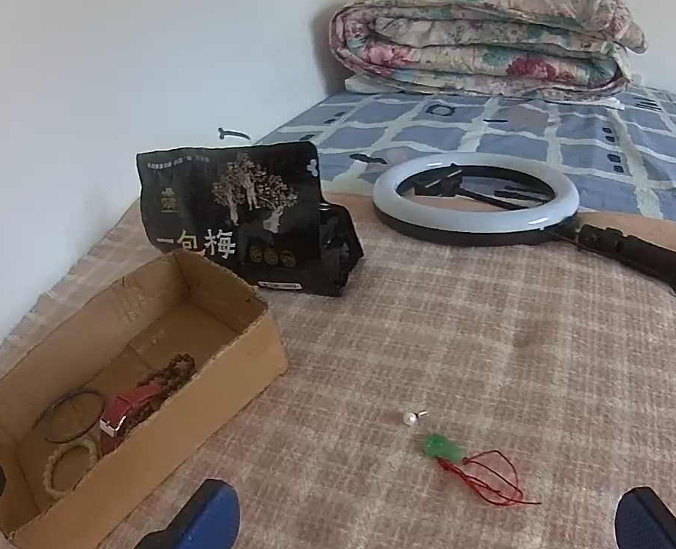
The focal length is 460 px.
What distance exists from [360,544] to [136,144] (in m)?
0.683

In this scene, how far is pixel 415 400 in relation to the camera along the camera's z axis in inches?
12.50

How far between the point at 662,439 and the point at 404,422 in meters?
0.183

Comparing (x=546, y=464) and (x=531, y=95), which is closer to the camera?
(x=546, y=464)

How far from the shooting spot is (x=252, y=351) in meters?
0.327

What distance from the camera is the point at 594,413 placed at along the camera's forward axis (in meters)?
0.275

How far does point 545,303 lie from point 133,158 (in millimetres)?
645

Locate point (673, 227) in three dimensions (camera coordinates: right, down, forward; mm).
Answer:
(391, -72, 447)

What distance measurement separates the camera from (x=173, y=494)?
28.6cm

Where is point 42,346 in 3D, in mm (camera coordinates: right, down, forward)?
(-274, 51, 359)

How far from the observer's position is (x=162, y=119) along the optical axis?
734mm

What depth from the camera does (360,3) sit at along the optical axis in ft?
3.242

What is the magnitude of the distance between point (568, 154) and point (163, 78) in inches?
27.48

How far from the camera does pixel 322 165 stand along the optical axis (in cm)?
75.5

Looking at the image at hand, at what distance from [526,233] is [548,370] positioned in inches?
7.09

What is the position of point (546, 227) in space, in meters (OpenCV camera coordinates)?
(0.215, -0.054, 0.451)

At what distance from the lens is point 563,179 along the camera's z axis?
1.775ft

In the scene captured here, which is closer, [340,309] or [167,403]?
[167,403]

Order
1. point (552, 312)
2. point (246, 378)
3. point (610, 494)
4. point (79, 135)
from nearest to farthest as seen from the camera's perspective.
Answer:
point (610, 494) < point (246, 378) < point (552, 312) < point (79, 135)

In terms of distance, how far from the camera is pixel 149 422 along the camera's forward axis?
26.7 centimetres

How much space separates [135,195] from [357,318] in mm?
499

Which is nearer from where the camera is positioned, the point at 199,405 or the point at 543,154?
the point at 199,405

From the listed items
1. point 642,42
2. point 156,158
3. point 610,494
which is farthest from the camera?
point 642,42
